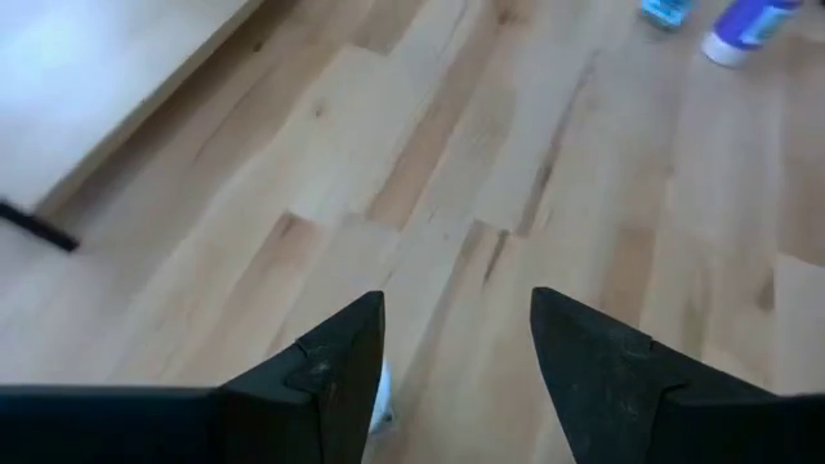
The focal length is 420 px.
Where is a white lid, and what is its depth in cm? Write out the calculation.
Position in the image: (726, 56)
Opposite edges: (704, 41), (741, 62)
Size in pixels = sqrt((741 - 704)^2 + (62 - 41)^2) = 43 px
True size: about 3.9 cm
Distance from the camera = focal length * true size / size in pixels = 420 * 3.9 / 43 = 38.1 cm
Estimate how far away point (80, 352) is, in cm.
26.3
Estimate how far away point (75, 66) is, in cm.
30.6
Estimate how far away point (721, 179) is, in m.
0.345
